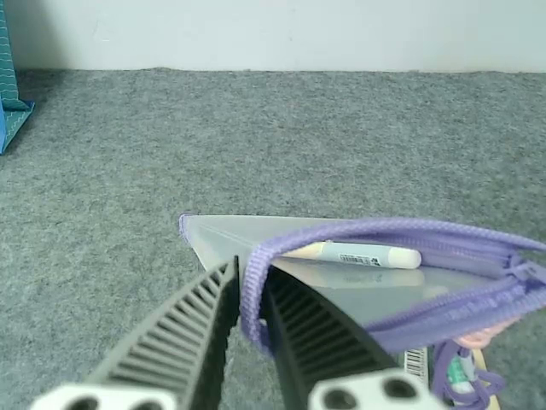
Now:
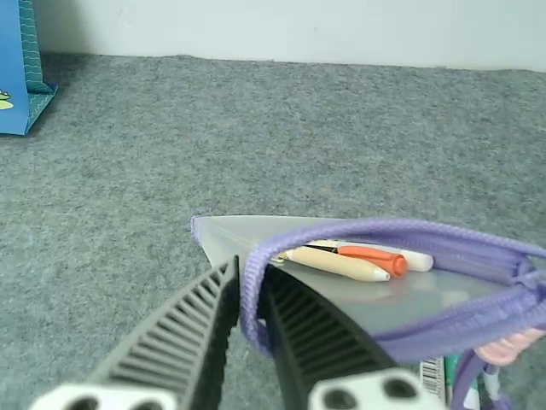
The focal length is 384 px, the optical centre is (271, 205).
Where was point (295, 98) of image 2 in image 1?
[273, 106]
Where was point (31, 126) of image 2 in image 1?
[9, 144]
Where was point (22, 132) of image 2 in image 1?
[0, 150]
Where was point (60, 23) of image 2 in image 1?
[35, 40]
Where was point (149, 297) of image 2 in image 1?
[132, 310]
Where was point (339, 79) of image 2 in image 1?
[315, 86]
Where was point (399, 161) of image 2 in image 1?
[376, 163]
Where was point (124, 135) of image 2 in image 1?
[103, 149]
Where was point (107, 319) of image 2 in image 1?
[90, 333]
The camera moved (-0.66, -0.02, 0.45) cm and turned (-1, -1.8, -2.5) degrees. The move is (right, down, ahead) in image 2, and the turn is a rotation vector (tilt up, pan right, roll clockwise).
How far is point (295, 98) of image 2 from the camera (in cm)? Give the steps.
Match in image 1: (273, 106)
Lens distortion: small
Corrected for the turn = (273, 106) rotated by (1, 1.8, 2.5) degrees = (290, 99)
Disparity in x = 290 − 295 = -5 px, too small to triangulate
Estimated depth ≈ 44.0 cm
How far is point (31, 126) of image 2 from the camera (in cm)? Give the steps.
Match in image 1: (9, 144)
Lens distortion: small
Corrected for the turn = (9, 144) rotated by (1, 1.8, 2.5) degrees = (29, 128)
Disparity in x = 29 − 31 = -2 px, too small to triangulate
Estimated depth ≈ 39.4 cm
